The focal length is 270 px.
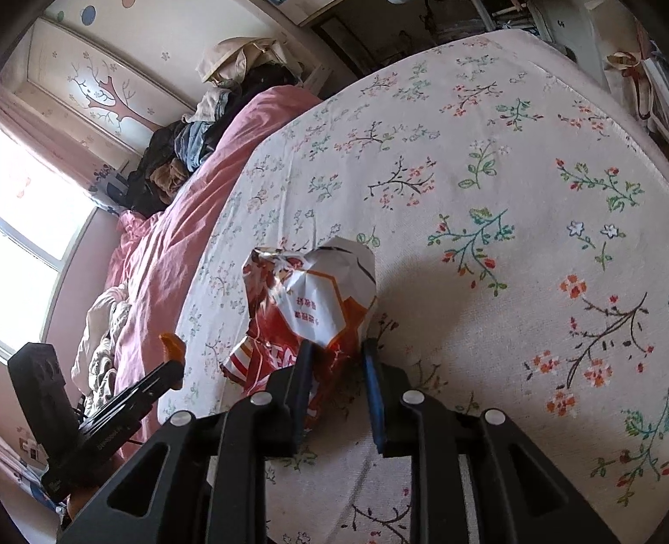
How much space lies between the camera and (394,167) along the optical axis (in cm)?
18.3

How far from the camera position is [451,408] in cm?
8.8

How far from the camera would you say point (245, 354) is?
140mm

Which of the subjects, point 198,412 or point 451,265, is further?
point 198,412

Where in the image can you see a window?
[26, 217]

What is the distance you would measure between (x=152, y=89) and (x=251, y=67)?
2.153 ft

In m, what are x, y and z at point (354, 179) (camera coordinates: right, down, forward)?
(0.016, -0.075, 0.208)

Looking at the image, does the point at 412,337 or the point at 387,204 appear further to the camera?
the point at 387,204

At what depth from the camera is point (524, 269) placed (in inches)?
3.66

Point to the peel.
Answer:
(171, 345)

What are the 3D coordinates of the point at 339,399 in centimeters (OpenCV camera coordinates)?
(0.2, 6.4, 12.5)

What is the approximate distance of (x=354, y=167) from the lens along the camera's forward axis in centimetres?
21.7

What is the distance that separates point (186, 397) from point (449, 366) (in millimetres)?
258

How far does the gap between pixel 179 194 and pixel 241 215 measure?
0.61 metres

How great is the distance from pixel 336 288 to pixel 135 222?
1.36 meters

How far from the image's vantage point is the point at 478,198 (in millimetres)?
125

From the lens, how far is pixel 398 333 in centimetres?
12.2

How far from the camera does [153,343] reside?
32.9cm

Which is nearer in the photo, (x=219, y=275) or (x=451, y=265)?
(x=451, y=265)
